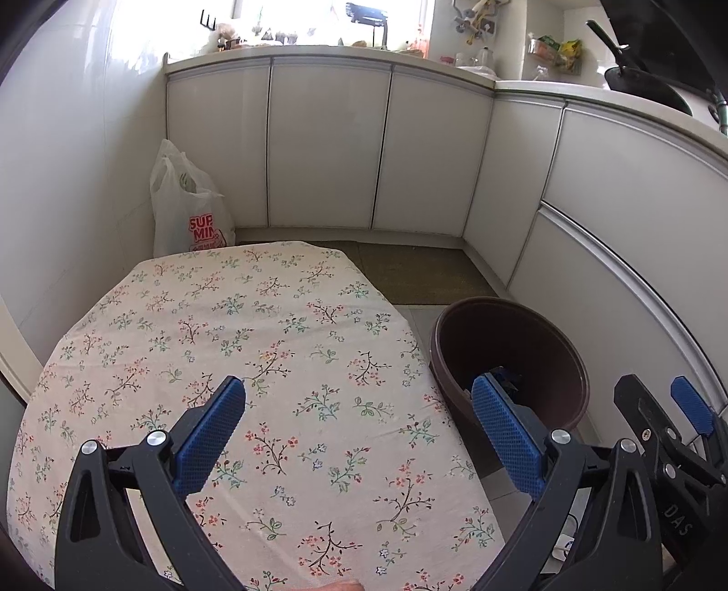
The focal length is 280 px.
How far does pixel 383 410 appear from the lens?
290mm

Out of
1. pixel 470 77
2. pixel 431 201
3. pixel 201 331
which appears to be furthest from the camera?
pixel 431 201

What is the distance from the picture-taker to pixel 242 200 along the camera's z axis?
929mm

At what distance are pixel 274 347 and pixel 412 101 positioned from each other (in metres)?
0.91

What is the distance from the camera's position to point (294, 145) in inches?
32.88

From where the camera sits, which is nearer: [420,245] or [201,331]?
[201,331]

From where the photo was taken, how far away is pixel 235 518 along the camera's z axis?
0.575ft

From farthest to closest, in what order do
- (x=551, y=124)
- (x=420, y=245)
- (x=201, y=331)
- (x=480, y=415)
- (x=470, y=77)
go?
1. (x=420, y=245)
2. (x=470, y=77)
3. (x=551, y=124)
4. (x=201, y=331)
5. (x=480, y=415)

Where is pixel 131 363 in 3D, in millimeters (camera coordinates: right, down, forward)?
(-308, 84, 280)

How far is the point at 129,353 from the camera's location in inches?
11.47

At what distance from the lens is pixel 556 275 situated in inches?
24.05

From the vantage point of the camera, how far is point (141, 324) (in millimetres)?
338

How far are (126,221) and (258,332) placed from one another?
0.66 meters

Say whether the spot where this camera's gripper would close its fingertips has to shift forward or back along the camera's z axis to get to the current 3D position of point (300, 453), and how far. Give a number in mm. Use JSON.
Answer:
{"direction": "forward", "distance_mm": 110}

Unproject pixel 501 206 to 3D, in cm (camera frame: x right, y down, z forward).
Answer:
(49.1, -33.1, 84.6)

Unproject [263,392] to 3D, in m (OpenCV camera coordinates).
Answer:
(-0.107, 0.101, 0.290)

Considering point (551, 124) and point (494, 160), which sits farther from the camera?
point (494, 160)

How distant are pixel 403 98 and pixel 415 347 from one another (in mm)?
853

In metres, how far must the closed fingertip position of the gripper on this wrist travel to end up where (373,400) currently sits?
0.19

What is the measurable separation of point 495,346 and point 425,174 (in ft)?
2.43

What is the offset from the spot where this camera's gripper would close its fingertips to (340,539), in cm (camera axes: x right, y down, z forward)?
(-1.6, 17.0, 4.5)

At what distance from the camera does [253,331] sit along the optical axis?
1.173 ft

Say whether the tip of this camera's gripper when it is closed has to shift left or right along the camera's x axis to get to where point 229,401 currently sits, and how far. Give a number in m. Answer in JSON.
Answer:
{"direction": "left", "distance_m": 0.048}

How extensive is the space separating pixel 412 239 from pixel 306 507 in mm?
1077

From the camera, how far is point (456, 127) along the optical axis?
2.762 feet

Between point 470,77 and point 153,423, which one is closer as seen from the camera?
point 153,423

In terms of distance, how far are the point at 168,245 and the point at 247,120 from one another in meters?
0.49
